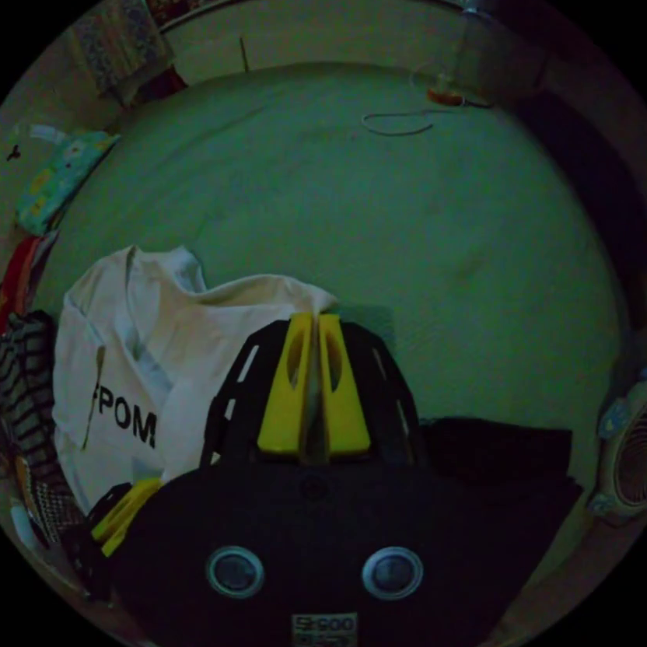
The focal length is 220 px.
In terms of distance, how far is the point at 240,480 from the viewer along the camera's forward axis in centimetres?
4.5

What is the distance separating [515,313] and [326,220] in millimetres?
268

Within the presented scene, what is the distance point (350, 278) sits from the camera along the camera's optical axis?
23.2 cm

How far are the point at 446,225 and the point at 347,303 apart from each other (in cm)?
17.8

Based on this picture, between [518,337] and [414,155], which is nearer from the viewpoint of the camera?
[518,337]

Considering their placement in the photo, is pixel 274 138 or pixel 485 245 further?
pixel 274 138

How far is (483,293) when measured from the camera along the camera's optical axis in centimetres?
21.9

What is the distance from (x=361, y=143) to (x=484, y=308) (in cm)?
33.2

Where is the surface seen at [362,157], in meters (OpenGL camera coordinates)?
(0.064, 0.267, -0.290)

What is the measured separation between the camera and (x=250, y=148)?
0.32m

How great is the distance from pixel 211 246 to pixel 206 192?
125mm

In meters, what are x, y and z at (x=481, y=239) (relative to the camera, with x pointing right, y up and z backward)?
(0.216, 0.115, -0.239)

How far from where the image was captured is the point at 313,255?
0.24 meters

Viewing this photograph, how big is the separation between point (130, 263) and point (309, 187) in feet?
0.98

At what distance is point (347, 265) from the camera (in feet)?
0.78

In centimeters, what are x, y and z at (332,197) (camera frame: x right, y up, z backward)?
(1.2, 17.0, -26.7)

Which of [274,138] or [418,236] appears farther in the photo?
[274,138]

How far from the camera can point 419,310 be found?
218 mm

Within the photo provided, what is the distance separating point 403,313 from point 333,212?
154 mm

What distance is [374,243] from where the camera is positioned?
243 millimetres

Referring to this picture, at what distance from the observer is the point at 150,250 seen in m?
0.26
